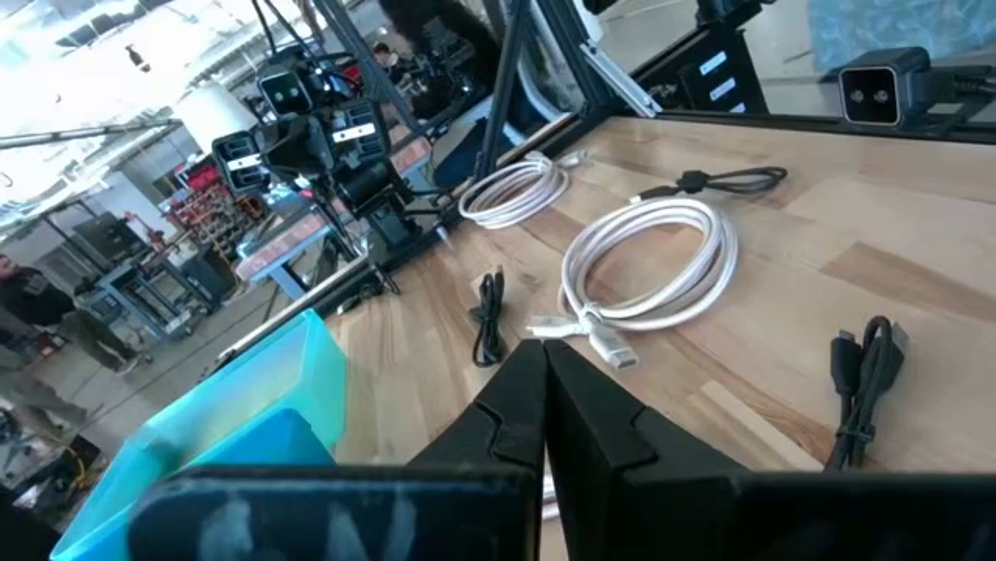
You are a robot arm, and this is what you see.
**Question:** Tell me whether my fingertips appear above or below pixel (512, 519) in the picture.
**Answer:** above

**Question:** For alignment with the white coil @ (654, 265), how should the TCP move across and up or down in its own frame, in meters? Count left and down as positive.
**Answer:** [-0.110, 0.067]

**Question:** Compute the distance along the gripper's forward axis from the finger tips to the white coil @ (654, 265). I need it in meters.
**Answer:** 0.286

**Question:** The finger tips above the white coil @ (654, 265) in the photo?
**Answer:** no

